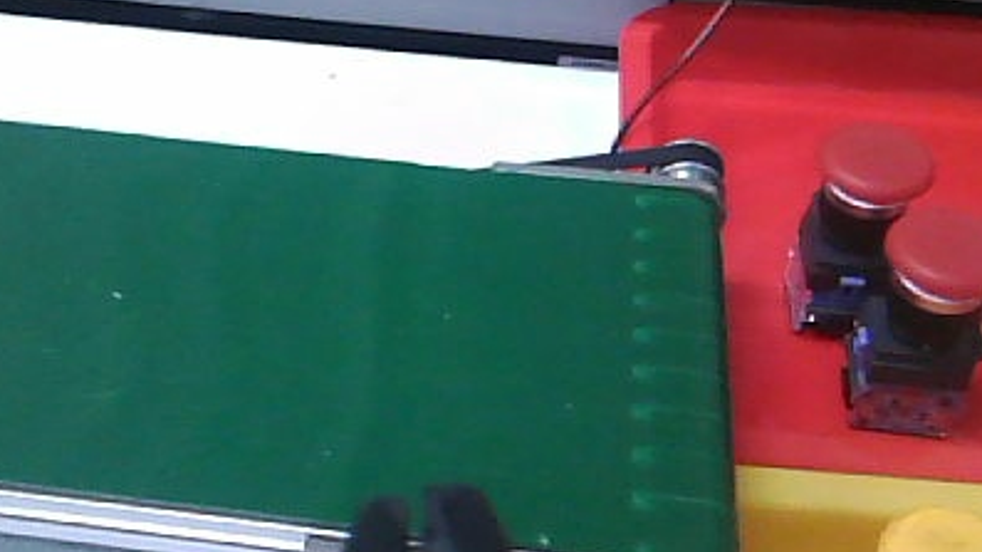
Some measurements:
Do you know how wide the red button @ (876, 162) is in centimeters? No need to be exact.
The span of the red button @ (876, 162) from edge to edge is 4 centimeters.
